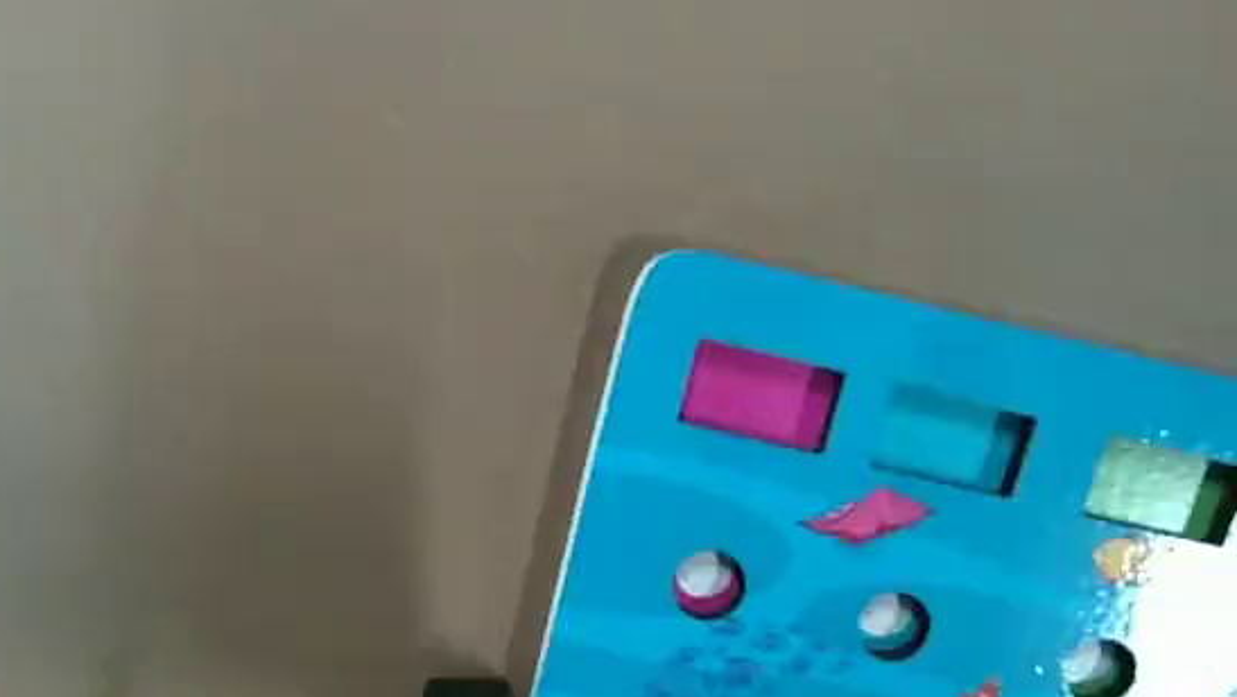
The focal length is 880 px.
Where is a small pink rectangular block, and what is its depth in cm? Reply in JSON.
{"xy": [747, 394], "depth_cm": 13.7}
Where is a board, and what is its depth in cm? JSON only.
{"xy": [903, 553], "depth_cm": 14.0}
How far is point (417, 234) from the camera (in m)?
0.140
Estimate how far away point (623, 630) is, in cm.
14.3
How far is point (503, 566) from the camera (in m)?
0.149
